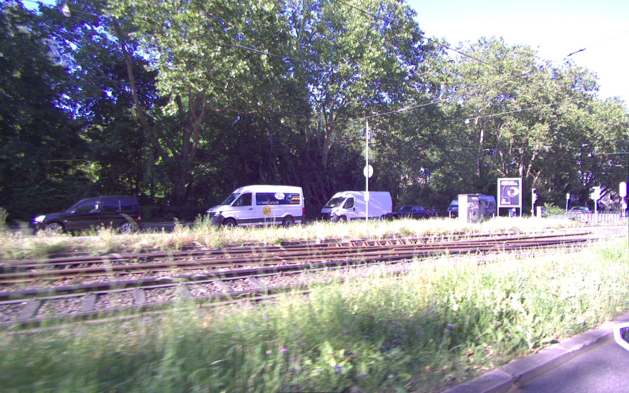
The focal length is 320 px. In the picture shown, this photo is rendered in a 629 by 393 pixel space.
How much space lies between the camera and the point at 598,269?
6.04m

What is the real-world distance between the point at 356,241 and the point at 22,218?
18.2 m

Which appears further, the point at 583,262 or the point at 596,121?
the point at 596,121

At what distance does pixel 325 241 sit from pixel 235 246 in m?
3.55

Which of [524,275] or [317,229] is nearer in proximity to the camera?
[524,275]

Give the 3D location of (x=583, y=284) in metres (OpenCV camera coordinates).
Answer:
(4.29, 1.32, 5.18)

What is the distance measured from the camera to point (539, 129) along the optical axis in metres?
36.2

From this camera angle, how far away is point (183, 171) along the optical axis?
23.1 meters

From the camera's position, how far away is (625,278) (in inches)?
217

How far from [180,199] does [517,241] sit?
811 inches

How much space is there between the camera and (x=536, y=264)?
20.1 ft

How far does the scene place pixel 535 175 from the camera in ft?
189

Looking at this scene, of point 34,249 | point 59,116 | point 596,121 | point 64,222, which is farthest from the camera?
point 596,121

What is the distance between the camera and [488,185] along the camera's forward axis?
50.9m

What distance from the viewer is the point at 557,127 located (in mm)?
39880

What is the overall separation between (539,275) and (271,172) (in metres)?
22.1

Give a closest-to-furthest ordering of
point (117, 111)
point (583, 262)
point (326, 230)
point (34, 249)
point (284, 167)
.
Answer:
point (583, 262), point (34, 249), point (326, 230), point (117, 111), point (284, 167)

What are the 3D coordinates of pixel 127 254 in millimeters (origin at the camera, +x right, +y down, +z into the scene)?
(-4699, 1318, 7994)

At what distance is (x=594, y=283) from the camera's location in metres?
5.28

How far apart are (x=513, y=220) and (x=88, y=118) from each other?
27.0 metres

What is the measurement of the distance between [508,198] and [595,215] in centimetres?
1134

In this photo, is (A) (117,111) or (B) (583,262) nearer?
(B) (583,262)

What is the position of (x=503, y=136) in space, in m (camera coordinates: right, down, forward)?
(21.38, -6.83, 36.99)
